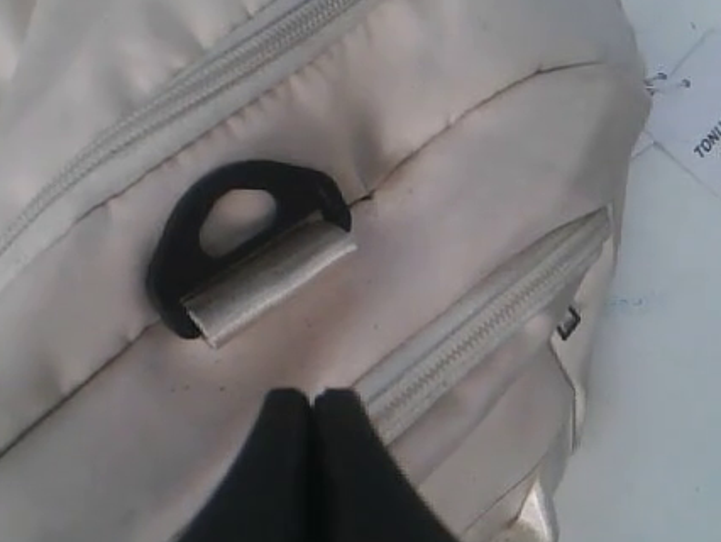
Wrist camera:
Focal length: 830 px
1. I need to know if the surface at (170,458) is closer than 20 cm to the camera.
Yes
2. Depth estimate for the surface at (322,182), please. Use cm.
Somewhere near 17.8 cm.
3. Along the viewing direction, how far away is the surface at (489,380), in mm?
That's 186 mm.
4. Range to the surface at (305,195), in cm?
Roughly 17.7 cm.
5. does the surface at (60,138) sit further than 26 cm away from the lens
No
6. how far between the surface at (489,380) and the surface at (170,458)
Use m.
Around 0.070 m.
